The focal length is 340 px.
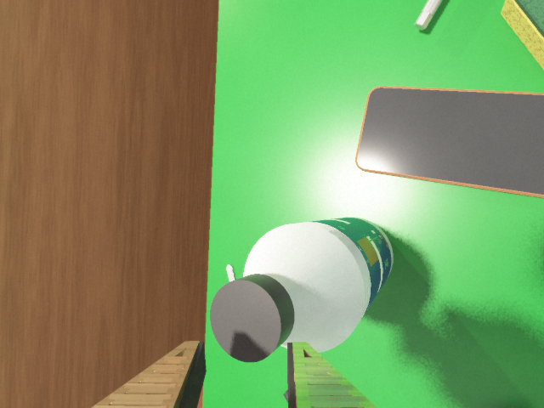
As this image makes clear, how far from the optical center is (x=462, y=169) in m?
0.253

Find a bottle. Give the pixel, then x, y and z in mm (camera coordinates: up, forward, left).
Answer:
(310, 287), at (-35, 144, -16)

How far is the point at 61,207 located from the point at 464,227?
20.39 inches

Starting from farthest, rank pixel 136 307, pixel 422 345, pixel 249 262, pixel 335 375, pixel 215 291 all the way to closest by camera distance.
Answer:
pixel 136 307 → pixel 215 291 → pixel 422 345 → pixel 249 262 → pixel 335 375

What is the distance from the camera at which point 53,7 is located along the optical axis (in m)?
0.480

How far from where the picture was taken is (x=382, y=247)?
242 millimetres

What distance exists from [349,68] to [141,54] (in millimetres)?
475

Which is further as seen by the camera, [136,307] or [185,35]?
[185,35]

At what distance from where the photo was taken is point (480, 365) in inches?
10.02

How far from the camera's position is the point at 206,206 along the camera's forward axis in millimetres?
827

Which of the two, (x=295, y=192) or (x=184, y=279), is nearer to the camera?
(x=295, y=192)

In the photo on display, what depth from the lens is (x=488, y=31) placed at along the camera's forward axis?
254mm

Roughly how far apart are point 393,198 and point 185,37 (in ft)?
2.097

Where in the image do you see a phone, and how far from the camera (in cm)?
(456, 138), 25.5 cm

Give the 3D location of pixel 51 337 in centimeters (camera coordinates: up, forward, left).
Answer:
(-19.5, 49.8, 32.2)

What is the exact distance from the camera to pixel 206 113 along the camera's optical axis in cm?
80.8

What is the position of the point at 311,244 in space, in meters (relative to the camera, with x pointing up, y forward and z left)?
(-0.019, 0.161, -0.019)

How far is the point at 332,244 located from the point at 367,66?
7.63 inches

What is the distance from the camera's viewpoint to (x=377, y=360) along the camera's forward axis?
28.6 cm
